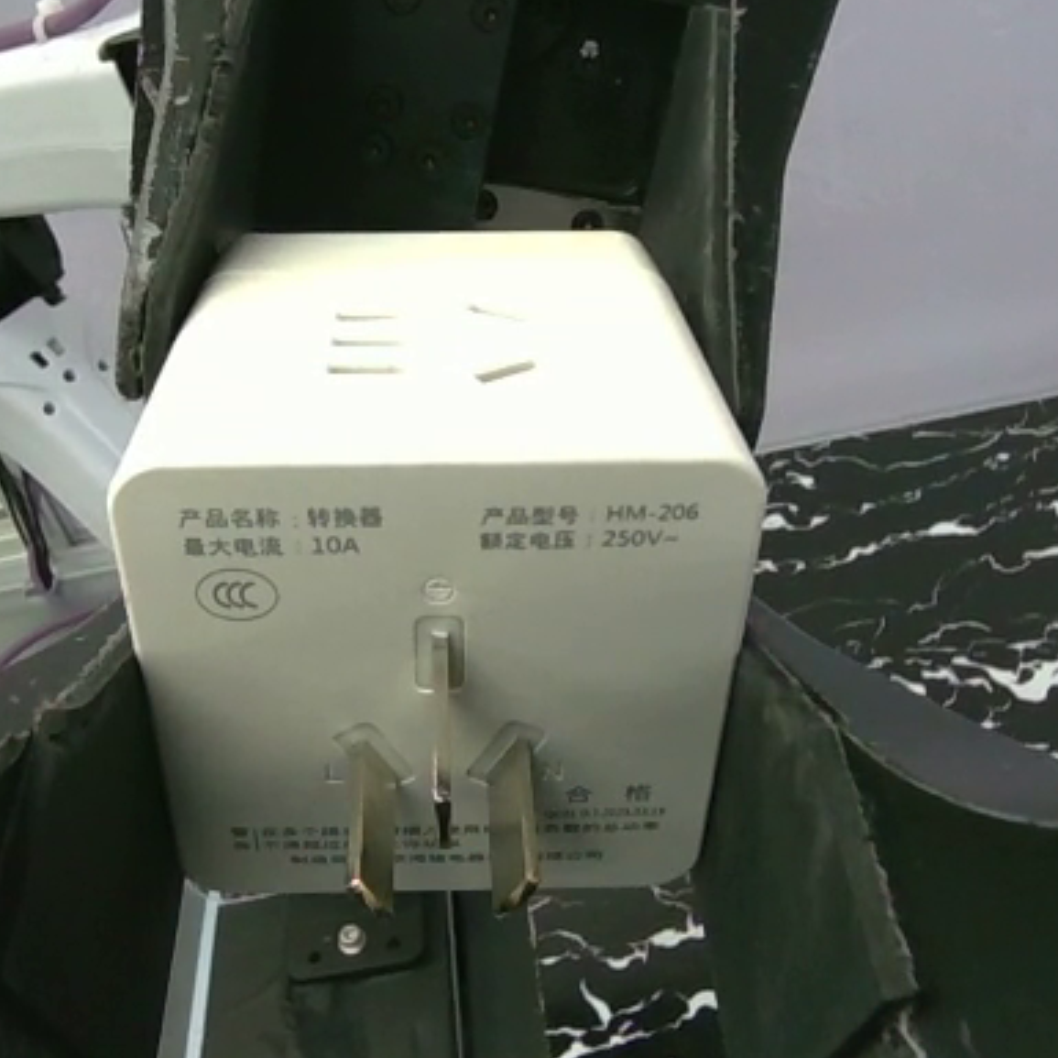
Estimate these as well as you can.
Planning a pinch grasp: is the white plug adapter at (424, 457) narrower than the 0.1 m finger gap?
yes
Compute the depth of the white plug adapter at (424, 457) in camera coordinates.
0.093 m
